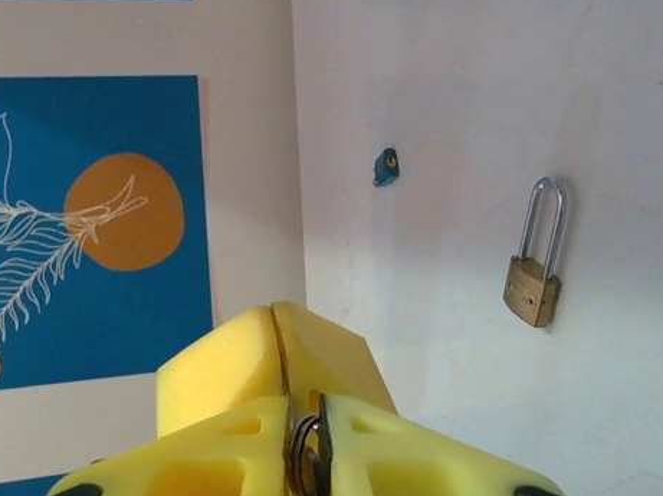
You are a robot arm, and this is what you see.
sensor-to-padlock at x=532, y=291 distance (centimetres)	29
sensor-to-surface at x=115, y=390 distance (centimetres)	77
sensor-to-surface at x=181, y=439 distance (centimetres)	8
sensor-to-surface at x=235, y=404 distance (centimetres)	10
sensor-to-surface at x=459, y=62 distance (centimetres)	35
